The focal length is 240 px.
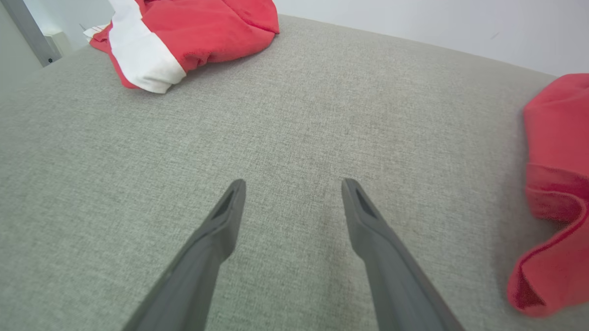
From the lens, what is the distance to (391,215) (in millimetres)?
139

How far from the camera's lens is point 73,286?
0.353ft

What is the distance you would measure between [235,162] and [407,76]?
0.637 feet

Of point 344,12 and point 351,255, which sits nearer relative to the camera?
point 351,255

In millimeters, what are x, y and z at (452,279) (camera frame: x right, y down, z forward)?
(83, 60, 120)

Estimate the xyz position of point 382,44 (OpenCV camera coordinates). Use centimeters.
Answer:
(10.8, -14.9, 30.1)

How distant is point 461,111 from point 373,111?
0.081 meters

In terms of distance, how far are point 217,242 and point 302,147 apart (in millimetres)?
100

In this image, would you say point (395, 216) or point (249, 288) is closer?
point (249, 288)

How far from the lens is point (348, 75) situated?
233 mm

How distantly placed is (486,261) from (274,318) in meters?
0.118

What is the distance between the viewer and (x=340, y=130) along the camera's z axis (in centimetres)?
18.0

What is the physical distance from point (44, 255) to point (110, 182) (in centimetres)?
5.0

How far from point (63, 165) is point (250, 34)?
18.5 centimetres

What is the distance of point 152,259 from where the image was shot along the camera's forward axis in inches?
4.66

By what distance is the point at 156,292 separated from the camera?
0.196 feet

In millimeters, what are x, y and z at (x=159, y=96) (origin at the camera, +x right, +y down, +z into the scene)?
(-110, -57, 195)

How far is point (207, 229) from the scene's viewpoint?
0.080m

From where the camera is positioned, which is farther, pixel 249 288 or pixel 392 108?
pixel 392 108

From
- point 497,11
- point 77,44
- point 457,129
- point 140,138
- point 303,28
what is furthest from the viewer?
point 77,44

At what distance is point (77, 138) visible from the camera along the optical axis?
0.531 ft

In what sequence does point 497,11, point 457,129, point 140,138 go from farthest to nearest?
point 497,11
point 457,129
point 140,138

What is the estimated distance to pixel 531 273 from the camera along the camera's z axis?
10.8cm
